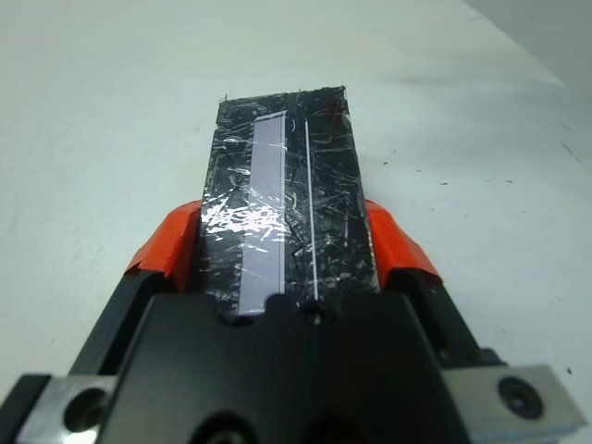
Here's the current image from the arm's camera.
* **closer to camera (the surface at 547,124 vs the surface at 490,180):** The surface at 490,180.
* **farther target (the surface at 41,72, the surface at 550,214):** The surface at 41,72.
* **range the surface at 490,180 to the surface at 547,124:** 3.1 inches.
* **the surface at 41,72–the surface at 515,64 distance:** 16.1 inches.
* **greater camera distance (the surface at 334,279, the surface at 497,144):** The surface at 497,144.
